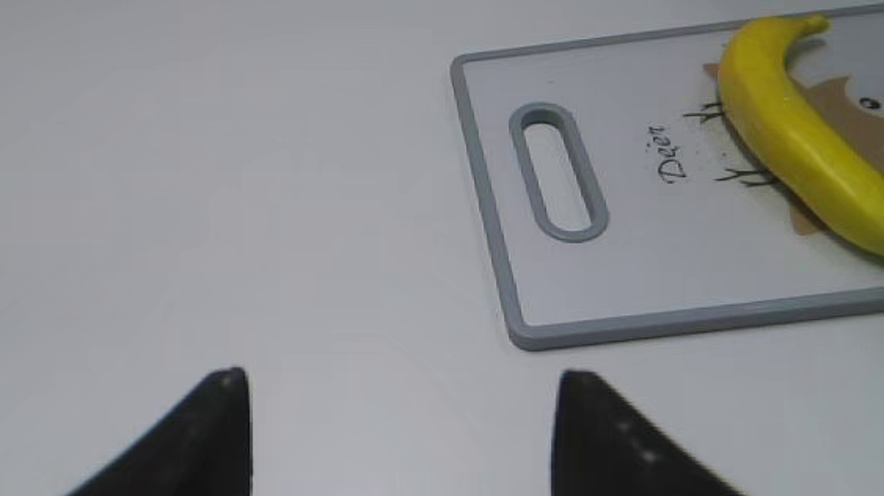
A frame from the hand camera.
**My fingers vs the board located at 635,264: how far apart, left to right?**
right: 12.7 cm

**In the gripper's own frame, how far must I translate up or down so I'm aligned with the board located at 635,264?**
down: 8.9 cm

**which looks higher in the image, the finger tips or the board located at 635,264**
the board located at 635,264

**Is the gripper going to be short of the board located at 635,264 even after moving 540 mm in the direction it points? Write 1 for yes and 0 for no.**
0

